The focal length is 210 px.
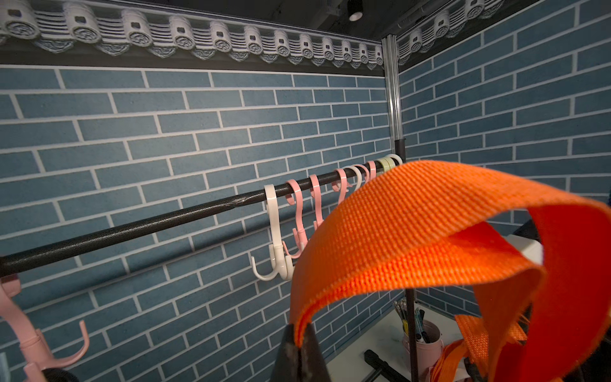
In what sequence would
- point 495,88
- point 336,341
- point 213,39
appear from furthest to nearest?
point 336,341, point 495,88, point 213,39

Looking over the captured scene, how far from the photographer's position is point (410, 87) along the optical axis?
75.0 centimetres

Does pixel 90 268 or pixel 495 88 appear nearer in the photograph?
pixel 90 268

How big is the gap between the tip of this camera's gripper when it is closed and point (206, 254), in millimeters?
474

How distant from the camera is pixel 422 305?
0.863 m

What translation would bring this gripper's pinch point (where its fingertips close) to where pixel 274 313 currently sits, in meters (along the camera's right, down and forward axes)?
(-0.068, 0.240, 0.518)

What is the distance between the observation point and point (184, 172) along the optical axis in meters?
0.472

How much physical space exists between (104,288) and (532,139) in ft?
3.354

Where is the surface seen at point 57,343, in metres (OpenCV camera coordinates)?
(-0.444, 0.237, 0.390)

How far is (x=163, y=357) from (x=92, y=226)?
307 mm

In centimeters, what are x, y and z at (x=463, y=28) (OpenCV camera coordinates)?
(45.5, -45.6, 59.1)

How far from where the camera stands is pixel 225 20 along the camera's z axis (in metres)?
0.469

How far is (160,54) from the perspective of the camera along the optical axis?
42.6cm

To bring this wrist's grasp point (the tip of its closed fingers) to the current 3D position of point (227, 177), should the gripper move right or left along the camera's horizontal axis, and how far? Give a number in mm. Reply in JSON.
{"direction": "left", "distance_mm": 175}

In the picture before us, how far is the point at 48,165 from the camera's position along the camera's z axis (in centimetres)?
36.7

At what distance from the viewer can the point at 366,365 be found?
0.653 m

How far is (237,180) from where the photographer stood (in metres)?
0.534

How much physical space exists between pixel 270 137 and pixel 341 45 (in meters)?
0.364

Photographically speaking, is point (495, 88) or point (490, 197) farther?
point (495, 88)

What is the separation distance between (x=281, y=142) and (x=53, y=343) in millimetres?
598

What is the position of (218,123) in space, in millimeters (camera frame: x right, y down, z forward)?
(-187, -178, 501)

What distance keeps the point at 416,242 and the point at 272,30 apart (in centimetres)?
63.7

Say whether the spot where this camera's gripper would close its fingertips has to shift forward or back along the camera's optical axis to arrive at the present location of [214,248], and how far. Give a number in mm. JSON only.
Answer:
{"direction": "forward", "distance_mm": 424}

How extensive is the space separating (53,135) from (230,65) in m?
0.353

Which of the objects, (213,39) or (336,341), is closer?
(213,39)

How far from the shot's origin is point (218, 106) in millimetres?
496

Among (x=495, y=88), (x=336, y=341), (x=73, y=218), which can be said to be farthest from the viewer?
(x=336, y=341)
